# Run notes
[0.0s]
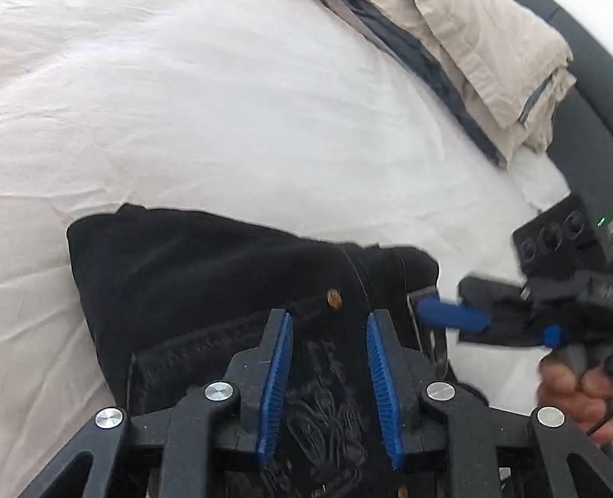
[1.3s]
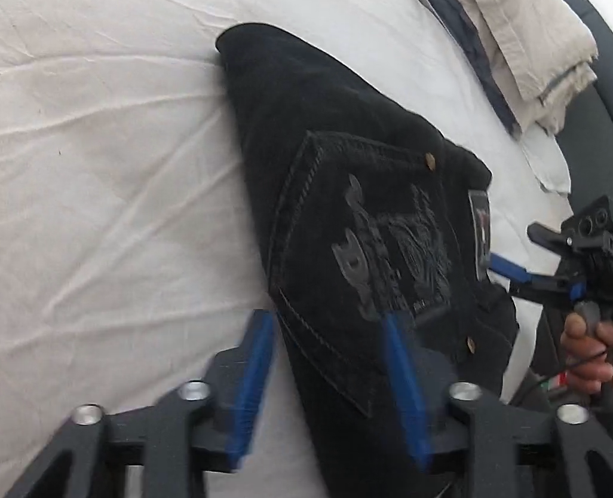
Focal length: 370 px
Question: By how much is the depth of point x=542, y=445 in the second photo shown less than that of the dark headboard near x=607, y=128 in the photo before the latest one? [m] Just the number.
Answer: 1.240

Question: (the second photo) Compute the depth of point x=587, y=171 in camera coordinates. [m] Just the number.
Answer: 1.405

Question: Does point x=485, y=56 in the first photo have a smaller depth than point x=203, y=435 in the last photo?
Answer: Nope

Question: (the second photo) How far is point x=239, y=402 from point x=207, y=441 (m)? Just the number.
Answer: 0.012

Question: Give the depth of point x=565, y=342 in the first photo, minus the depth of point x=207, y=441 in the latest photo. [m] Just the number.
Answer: 0.106

